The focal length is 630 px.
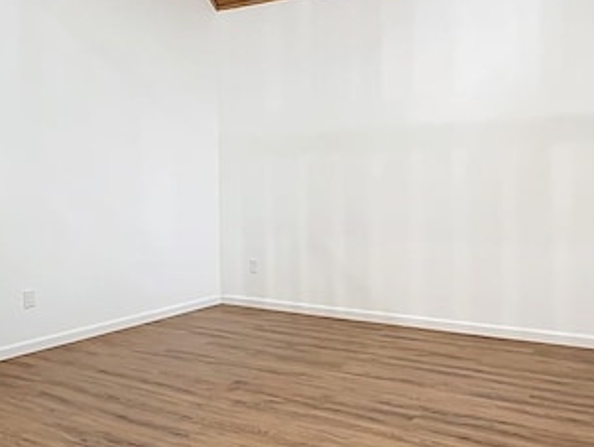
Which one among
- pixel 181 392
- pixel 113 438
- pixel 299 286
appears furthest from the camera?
pixel 299 286

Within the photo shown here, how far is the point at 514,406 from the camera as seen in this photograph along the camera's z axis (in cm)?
338

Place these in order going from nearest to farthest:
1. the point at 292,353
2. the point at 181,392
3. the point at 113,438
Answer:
the point at 113,438 < the point at 181,392 < the point at 292,353

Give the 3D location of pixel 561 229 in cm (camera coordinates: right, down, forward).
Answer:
(190, 4, 436)

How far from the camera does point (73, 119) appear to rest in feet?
16.3

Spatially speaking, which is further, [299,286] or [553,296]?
[299,286]

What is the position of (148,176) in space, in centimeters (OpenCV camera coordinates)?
(-127, -43, 562)

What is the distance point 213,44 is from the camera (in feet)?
20.1

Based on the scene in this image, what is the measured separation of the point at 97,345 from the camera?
16.2 ft

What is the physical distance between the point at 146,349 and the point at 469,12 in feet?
11.4

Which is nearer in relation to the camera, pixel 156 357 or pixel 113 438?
pixel 113 438

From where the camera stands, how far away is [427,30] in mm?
4852

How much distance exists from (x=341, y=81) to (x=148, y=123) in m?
1.72

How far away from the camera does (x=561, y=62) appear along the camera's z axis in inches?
167

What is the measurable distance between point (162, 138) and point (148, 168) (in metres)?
0.31

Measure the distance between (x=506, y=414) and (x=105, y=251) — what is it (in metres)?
3.38

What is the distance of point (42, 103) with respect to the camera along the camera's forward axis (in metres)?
4.74

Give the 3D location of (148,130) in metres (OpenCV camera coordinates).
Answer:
(-1.28, -0.82, 5.58)

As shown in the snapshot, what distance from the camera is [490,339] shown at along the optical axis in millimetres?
4706

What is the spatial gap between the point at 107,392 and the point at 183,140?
8.78 ft

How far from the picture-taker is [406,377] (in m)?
3.96

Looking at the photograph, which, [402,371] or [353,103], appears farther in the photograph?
[353,103]

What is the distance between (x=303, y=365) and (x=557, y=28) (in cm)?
293
